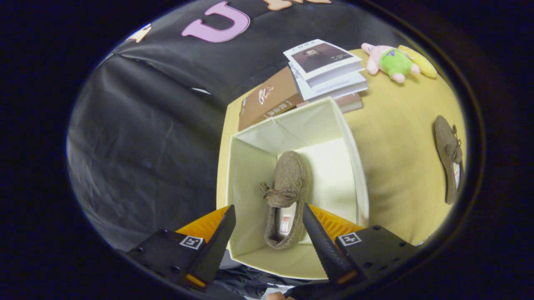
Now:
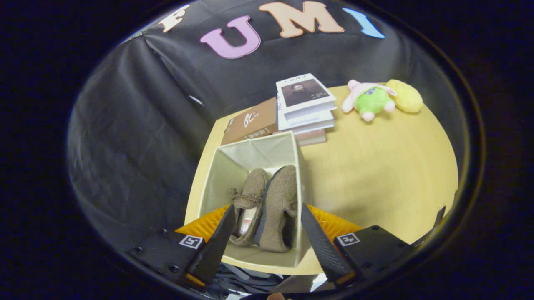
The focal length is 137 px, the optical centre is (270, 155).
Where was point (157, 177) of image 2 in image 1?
[179, 179]
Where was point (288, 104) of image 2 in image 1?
[306, 70]
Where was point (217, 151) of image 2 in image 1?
[233, 141]
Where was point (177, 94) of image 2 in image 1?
[178, 90]
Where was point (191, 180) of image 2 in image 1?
[217, 174]
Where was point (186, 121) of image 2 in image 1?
[196, 114]
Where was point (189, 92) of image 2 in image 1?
[190, 84]
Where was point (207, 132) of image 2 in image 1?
[222, 120]
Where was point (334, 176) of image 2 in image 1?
[382, 150]
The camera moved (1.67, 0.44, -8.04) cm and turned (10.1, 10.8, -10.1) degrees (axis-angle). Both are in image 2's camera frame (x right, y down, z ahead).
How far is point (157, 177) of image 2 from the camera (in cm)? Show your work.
Match in image 1: (179, 179)
Lens distortion: too large to triangulate
Depth ~ 50.2 cm
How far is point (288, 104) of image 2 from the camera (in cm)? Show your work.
Match in image 1: (306, 70)
Lens distortion: too large to triangulate
Depth ~ 41.3 cm
